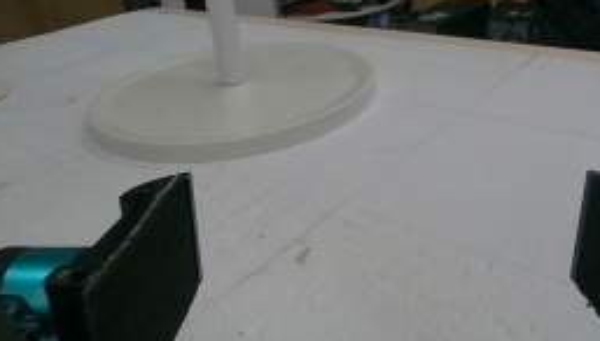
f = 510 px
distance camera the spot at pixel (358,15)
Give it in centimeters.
The spot at pixel (358,15) sits about 306.6cm away.

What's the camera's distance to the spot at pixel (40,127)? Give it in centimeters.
Its depth is about 38.6cm.

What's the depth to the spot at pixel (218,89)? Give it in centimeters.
It's roughly 37.7cm from the lens.

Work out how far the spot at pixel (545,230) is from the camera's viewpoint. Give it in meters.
About 0.207m.

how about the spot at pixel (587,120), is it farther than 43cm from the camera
No.

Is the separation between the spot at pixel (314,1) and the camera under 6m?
Yes.

